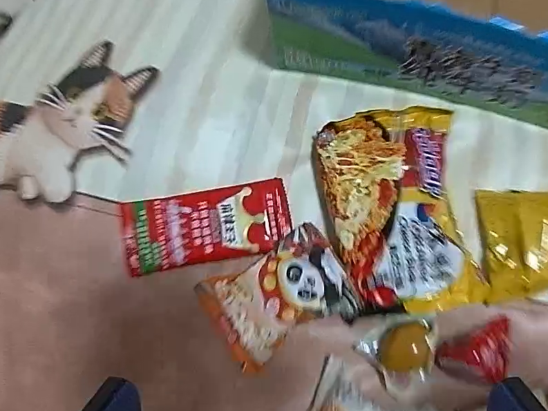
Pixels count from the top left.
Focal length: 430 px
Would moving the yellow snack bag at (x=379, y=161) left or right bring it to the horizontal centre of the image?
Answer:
left
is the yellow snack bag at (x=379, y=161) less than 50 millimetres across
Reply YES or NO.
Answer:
NO
